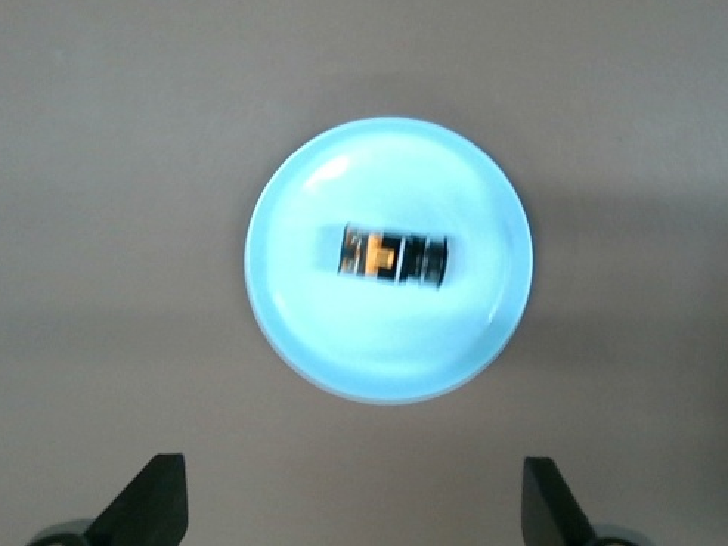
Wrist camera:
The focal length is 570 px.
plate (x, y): (312, 340)
